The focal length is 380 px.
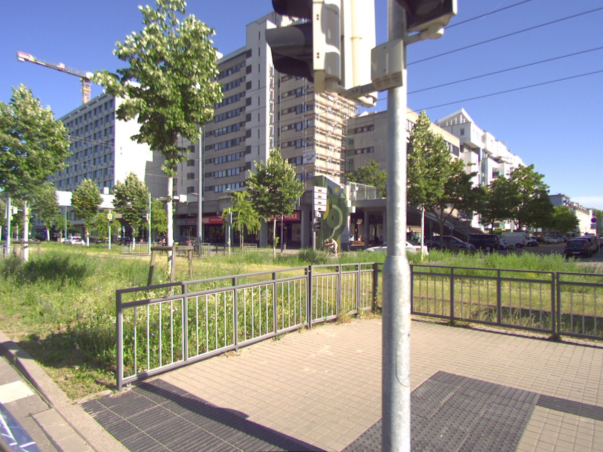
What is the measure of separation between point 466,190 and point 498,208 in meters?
21.5

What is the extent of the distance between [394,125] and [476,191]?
39.0 metres

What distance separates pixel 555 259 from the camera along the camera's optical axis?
13715mm

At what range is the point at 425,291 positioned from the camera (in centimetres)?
1012

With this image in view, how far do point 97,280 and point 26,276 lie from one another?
2.00 meters

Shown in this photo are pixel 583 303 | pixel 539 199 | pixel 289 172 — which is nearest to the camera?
pixel 583 303

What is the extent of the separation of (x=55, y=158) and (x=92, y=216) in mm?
29277

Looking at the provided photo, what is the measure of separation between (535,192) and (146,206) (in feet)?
199

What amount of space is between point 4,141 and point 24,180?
1311mm

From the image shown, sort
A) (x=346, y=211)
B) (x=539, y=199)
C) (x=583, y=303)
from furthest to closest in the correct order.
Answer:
(x=539, y=199), (x=346, y=211), (x=583, y=303)

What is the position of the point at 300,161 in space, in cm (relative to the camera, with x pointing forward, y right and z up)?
(6267, -13, 1054)

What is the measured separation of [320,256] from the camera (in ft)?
67.7

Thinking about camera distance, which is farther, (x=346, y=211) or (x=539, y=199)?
(x=539, y=199)

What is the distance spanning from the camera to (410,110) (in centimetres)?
211

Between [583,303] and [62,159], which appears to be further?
[62,159]

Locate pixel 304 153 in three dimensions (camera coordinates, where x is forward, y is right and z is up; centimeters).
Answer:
(5887, 54, 1096)

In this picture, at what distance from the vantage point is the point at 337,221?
40.7 m

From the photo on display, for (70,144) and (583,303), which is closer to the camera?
(583,303)

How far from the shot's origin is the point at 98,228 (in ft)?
213

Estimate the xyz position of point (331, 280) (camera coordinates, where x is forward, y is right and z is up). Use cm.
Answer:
(1210, 97, -170)

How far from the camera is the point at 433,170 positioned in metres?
15.9

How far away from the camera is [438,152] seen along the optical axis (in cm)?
1607

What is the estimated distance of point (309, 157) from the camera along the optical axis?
58243 mm
